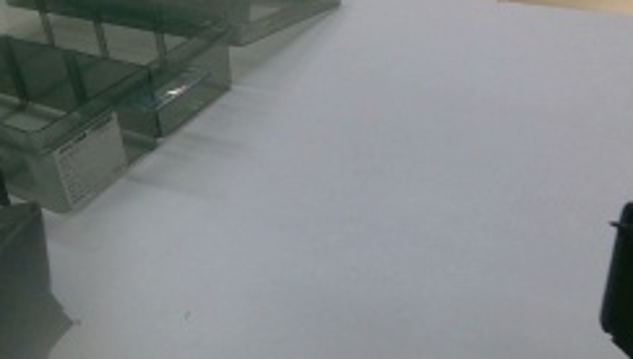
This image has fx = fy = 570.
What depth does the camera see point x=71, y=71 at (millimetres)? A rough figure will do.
270
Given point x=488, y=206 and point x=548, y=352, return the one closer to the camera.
point x=548, y=352
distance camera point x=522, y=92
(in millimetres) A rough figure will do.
298
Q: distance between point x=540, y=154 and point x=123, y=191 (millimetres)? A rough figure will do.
181
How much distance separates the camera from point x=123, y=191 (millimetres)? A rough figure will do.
240
